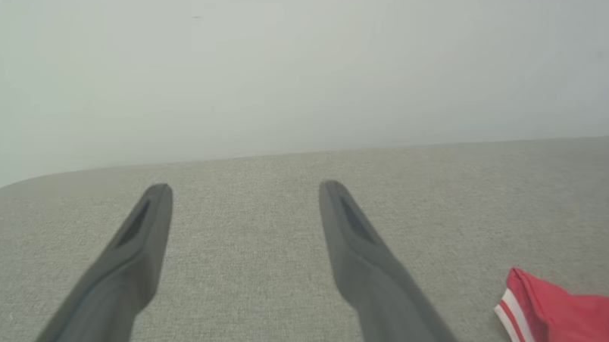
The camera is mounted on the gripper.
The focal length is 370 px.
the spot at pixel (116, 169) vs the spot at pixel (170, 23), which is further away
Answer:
I'd go with the spot at pixel (170, 23).
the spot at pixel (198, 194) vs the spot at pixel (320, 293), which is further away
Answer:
I'd go with the spot at pixel (198, 194).
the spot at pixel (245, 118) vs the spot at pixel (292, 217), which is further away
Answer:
I'd go with the spot at pixel (245, 118).
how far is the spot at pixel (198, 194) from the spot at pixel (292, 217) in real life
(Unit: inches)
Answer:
Estimated: 4.6 inches.
